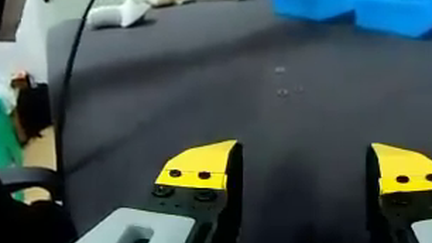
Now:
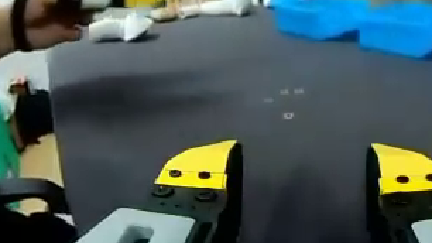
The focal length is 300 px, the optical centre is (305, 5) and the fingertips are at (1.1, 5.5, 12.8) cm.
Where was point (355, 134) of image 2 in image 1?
[352, 114]
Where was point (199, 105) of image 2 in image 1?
[198, 91]
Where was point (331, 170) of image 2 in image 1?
[330, 158]
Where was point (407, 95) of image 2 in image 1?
[403, 74]
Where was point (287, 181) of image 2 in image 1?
[282, 160]
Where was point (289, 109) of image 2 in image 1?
[285, 88]
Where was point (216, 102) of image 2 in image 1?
[215, 88]
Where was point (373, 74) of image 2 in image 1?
[370, 55]
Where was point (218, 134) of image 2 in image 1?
[217, 124]
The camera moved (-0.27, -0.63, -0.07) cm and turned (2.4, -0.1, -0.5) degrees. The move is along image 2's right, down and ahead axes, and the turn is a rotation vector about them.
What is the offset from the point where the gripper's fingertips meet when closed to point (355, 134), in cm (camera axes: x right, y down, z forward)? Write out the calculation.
Same point in image 1: (352, 114)
Lens distortion: too large to triangulate
Depth ≈ 22.3 cm
Right of the camera ≈ 4.0 cm
Down from the camera ≈ 10.4 cm
From the fingertips = (right, down, depth) - fingertips = (4.0, 10.4, 22.3) - (1.1, 5.5, 12.8) = (2.9, 4.9, 9.5) cm
Is that point where the fingertips would close? no
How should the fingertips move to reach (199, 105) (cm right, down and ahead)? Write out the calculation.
Same point in image 1: (198, 91)
Lens distortion: too large to triangulate
Depth ≈ 27.1 cm
Right of the camera ≈ -10.4 cm
Down from the camera ≈ 9.8 cm
From the fingertips = (right, down, depth) - fingertips = (-10.4, 9.8, 27.1) - (1.1, 5.5, 12.8) = (-11.5, 4.3, 14.3) cm
Is that point where the fingertips would close? no
